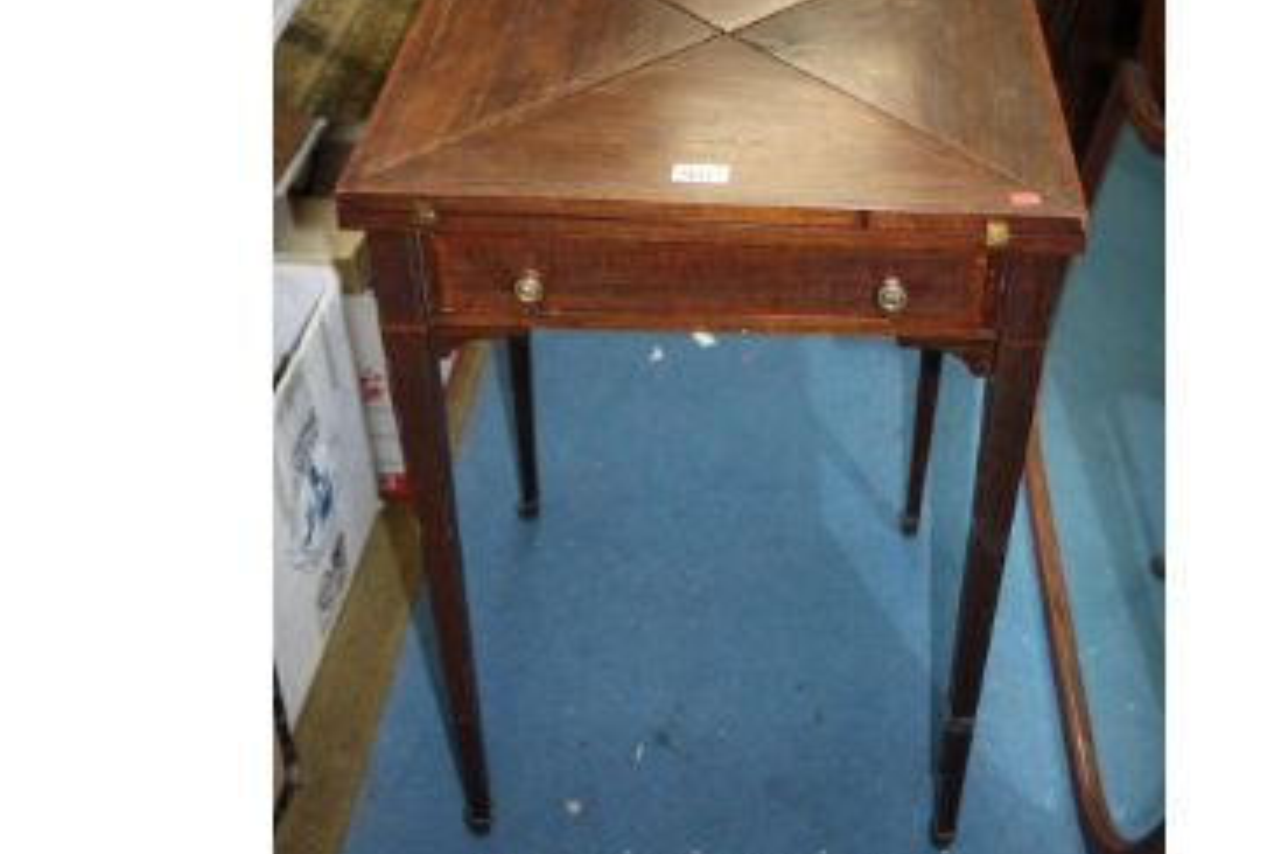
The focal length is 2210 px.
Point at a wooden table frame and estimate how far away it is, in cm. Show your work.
Position in the image: (747, 236)
Endpoints: (348, 173), (1083, 215)
Apparent size = √((1083 - 348)² + (215 - 173)²) = 736 px
True size ≈ 59.8 cm
Distance = focal length · true size / apparent size = 2210 · 59.8 / 736 = 179.6 cm
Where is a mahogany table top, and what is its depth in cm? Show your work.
Position in the image: (726, 75)
Endpoints: (390, 75), (1048, 82)
Apparent size = √((1048 - 390)² + (82 - 75)²) = 658 px
True size ≈ 55.6 cm
Distance = focal length · true size / apparent size = 2210 · 55.6 / 658 = 186.7 cm
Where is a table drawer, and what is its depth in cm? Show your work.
Position in the image: (705, 278)
Endpoints: (432, 278), (978, 285)
Apparent size = √((978 - 432)² + (285 - 278)²) = 546 px
True size ≈ 43.8 cm
Distance = focal length · true size / apparent size = 2210 · 43.8 / 546 = 177.3 cm
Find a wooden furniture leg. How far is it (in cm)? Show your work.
Position in the image: (988, 519)
Endpoints: (939, 841), (1030, 260)
Apparent size = √((1030 - 939)² + (841 - 260)²) = 588 px
True size ≈ 49.6 cm
Distance = focal length · true size / apparent size = 2210 · 49.6 / 588 = 186.4 cm
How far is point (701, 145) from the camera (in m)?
1.77
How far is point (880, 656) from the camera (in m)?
2.37
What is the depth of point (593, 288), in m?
1.78
